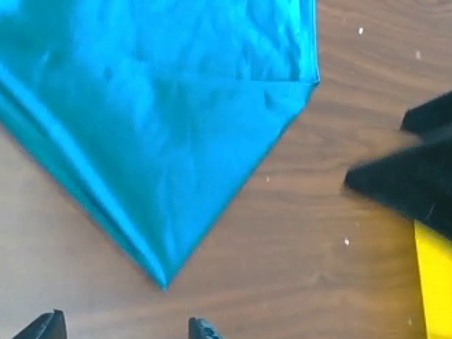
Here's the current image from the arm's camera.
gripper advance to level with the thin teal napkin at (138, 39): 0.27 m
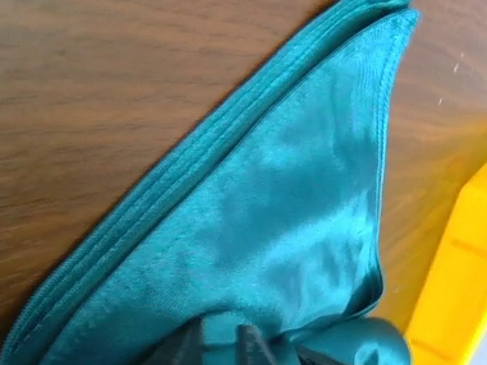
gripper advance to level with the teal napkin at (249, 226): 0.02 m
